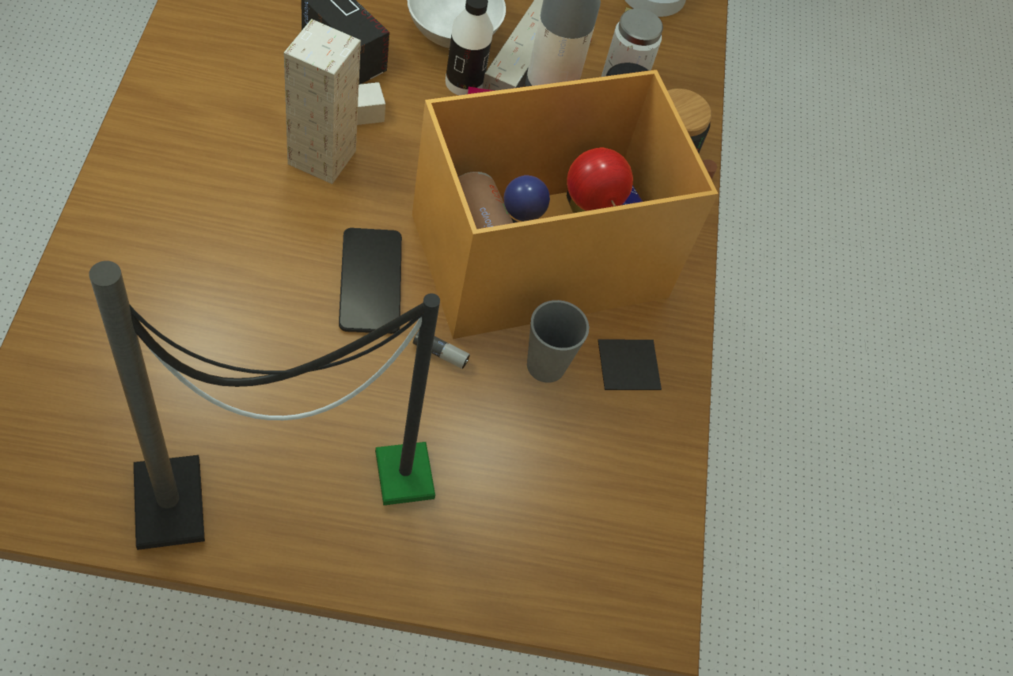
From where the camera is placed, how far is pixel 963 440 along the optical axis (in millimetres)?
2287

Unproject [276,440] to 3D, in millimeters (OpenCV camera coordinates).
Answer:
(-267, 119, 1306)

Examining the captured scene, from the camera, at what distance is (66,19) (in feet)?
8.337

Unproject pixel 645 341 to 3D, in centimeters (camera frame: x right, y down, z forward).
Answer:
(17.9, 0.5, 145.0)

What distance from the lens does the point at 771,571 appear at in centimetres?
207.5

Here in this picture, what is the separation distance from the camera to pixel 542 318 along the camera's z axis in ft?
4.474

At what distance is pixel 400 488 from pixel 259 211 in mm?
438

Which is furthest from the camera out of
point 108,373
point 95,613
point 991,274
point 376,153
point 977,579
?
point 991,274

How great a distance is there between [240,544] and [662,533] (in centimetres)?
48.0

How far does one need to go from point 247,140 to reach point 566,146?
43.7 centimetres

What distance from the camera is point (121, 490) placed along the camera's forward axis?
4.095ft

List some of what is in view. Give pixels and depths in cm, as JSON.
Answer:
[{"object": "tile", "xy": [629, 365], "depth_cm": 142.7}, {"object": "battery", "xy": [447, 352], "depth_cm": 137.9}]

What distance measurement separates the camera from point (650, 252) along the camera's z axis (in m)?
1.378

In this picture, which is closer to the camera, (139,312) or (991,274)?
(139,312)

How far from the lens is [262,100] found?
5.165 feet

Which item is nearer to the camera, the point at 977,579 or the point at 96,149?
the point at 96,149

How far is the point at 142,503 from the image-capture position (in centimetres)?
122.8

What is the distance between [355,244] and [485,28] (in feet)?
1.164
